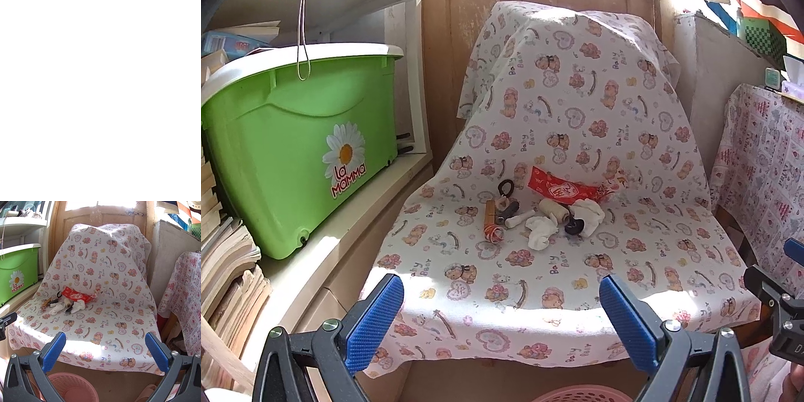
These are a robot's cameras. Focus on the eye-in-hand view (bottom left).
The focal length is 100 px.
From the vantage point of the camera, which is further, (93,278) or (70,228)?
(70,228)

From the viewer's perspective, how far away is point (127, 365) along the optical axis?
17.8 cm

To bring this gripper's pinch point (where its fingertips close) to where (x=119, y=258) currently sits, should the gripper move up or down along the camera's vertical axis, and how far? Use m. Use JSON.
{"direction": "up", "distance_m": 0.199}

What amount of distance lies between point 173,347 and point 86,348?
23.77 inches

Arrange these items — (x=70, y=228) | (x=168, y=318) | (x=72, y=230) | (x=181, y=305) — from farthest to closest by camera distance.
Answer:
(x=70, y=228) > (x=168, y=318) > (x=181, y=305) > (x=72, y=230)

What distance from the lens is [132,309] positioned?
37.6 cm

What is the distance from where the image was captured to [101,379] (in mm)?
438

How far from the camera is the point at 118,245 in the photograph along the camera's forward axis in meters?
0.300

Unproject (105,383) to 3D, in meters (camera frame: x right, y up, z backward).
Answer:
(0.020, -0.491, -0.416)

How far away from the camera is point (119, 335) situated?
252 mm

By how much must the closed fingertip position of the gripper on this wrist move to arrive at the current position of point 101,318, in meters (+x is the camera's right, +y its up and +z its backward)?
(-0.007, -0.015, -0.191)

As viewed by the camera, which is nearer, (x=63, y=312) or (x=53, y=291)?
(x=63, y=312)

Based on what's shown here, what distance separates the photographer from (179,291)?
390mm

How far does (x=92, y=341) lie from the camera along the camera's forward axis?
0.232 meters

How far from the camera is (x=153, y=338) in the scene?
0.085 metres

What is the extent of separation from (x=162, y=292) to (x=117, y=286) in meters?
0.304

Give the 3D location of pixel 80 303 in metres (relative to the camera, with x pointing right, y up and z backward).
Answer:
(-0.075, -0.008, -0.359)

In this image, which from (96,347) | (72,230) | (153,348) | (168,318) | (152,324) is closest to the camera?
(153,348)

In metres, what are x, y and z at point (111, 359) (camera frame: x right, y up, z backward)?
(0.024, -0.132, -0.187)

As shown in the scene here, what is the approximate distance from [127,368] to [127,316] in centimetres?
18.9

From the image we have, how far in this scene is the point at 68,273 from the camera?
40.1cm

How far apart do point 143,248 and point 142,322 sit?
381mm

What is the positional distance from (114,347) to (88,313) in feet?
0.536

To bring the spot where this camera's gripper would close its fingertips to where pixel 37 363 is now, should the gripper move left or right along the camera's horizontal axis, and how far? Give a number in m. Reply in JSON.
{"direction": "left", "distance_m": 0.058}

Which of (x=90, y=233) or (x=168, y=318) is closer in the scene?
(x=90, y=233)

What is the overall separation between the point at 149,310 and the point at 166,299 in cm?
13.1

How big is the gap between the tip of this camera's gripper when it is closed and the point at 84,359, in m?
0.123
